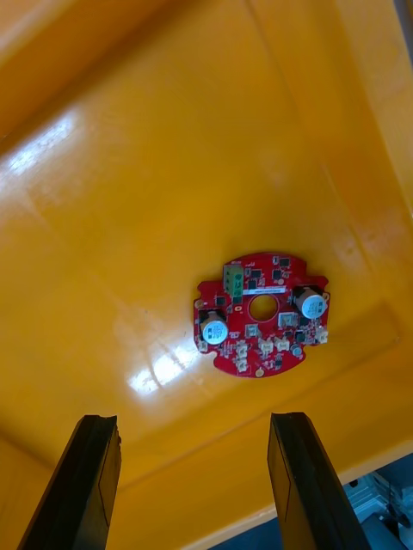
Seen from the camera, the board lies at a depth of 22 cm.
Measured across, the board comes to 9 cm.
